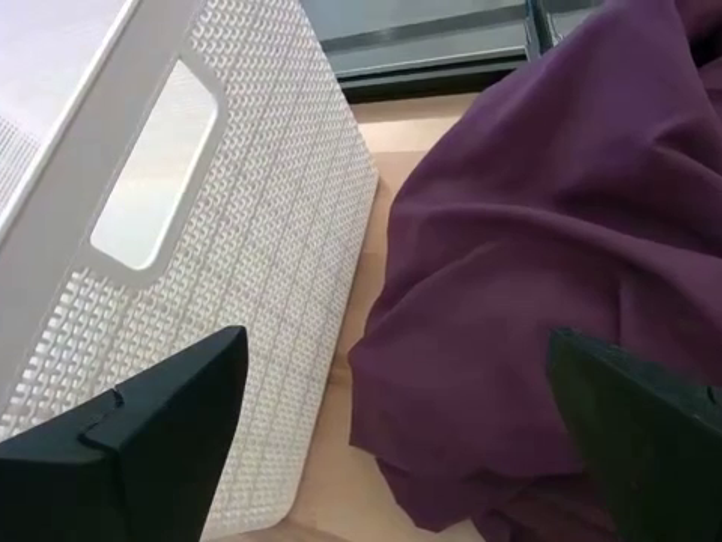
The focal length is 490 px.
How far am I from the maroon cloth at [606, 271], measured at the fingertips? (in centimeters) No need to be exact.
13
